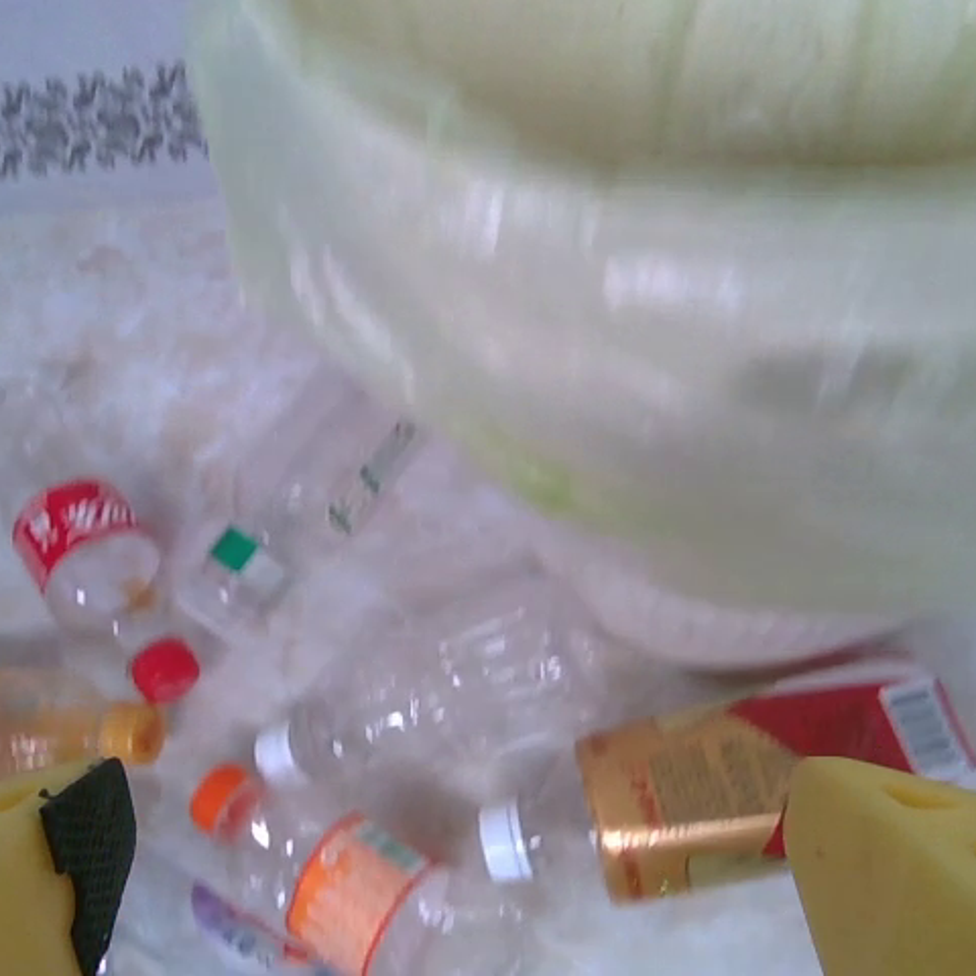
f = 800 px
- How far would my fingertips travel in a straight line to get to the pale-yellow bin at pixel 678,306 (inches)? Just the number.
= 2.8
